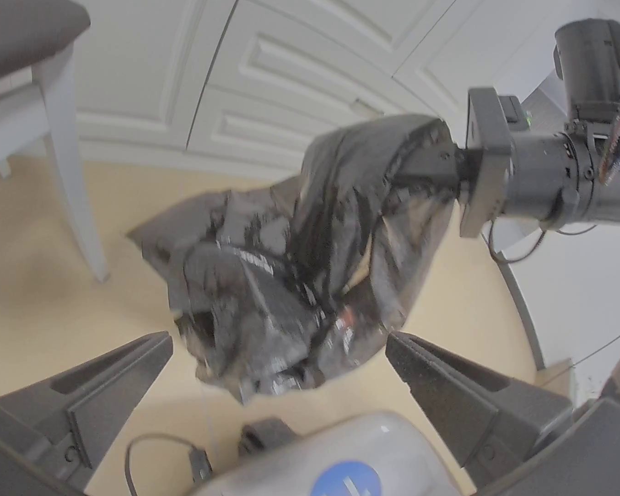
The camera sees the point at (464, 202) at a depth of 6 in.
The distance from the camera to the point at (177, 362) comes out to 15 in.
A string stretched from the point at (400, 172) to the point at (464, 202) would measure 2 in.
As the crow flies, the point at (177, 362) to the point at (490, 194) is 19 in.
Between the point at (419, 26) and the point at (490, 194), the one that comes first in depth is the point at (490, 194).
